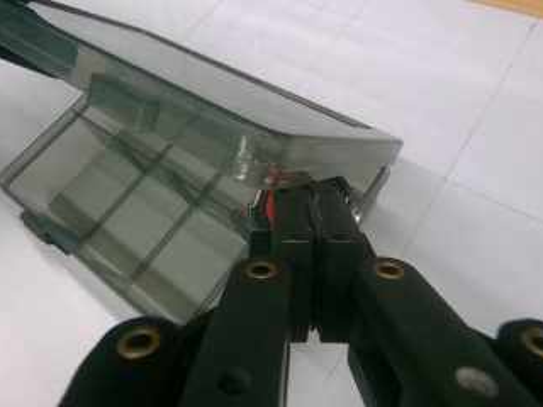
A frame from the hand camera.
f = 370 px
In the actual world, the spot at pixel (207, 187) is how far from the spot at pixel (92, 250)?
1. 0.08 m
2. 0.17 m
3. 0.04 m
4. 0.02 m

1. 0.08 m

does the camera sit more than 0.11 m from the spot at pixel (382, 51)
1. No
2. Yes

2. Yes

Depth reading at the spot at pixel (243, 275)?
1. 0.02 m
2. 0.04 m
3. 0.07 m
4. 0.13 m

3. 0.07 m

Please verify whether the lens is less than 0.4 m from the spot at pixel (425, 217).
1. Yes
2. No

1. Yes

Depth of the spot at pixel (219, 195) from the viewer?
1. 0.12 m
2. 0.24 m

2. 0.24 m

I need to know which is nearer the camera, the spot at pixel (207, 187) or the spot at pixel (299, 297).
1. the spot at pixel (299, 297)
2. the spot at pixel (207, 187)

1. the spot at pixel (299, 297)

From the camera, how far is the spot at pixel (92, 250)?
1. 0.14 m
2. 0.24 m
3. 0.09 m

2. 0.24 m

